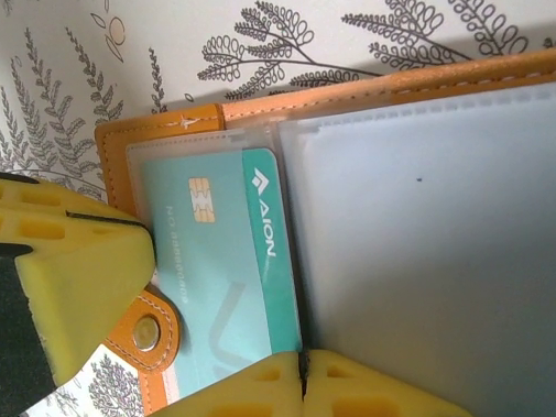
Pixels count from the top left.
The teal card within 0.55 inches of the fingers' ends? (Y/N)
N

